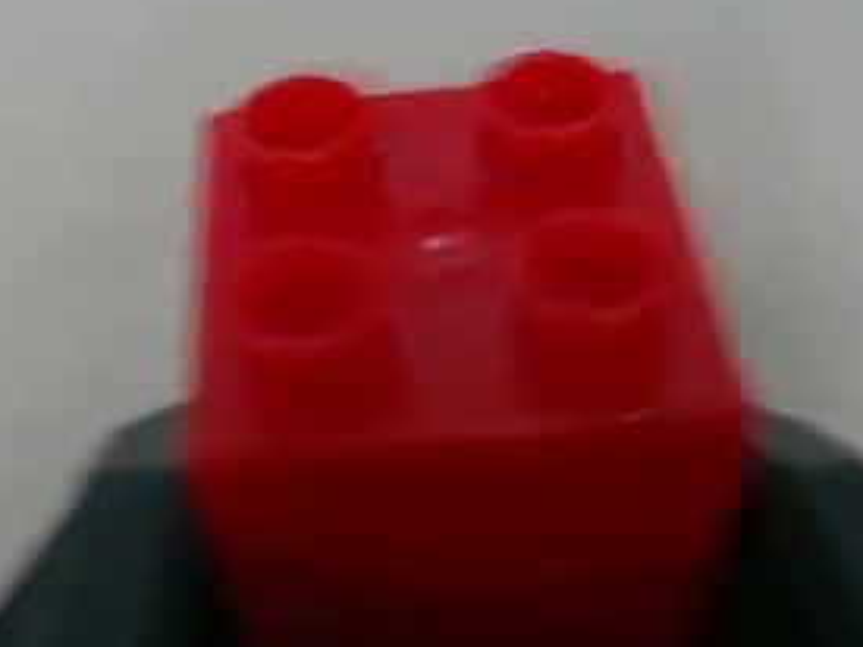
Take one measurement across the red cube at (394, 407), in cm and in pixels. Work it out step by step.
True size ≈ 3.1 cm
Edge pixels: (186, 429), (736, 372)
Size in the image = √((736 - 186)² + (429 - 372)²) = 553 px
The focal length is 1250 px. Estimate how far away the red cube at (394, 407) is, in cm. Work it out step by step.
Depth = focal length × true size / size in the image = 1250 × 3.1 / 553 = 7.0 cm
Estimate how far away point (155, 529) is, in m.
0.070
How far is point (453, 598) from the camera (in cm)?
7.4
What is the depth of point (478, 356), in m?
0.072
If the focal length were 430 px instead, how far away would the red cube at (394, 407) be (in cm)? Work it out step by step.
Depth = focal length × true size / size in the image = 430 × 3.1 / 553 = 2.4 cm
